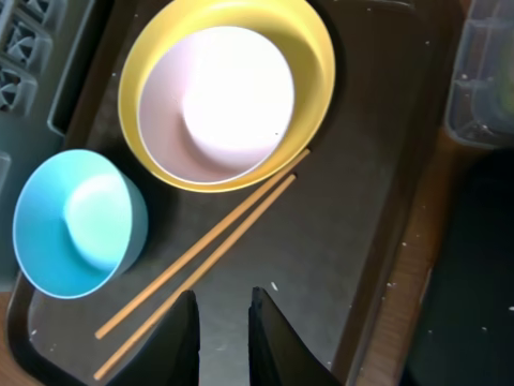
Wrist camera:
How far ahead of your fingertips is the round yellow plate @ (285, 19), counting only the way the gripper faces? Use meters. 0.247 m.
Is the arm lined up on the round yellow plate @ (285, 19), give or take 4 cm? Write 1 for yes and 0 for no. 0
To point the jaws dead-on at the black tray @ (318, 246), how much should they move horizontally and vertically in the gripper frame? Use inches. Right 3.0 in; down 2.9 in.
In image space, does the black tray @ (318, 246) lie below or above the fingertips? Above.
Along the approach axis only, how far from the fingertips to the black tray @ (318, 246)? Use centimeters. 14.9 cm.
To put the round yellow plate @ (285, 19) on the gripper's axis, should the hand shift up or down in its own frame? Up.
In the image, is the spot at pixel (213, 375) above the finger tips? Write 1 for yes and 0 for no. 0.
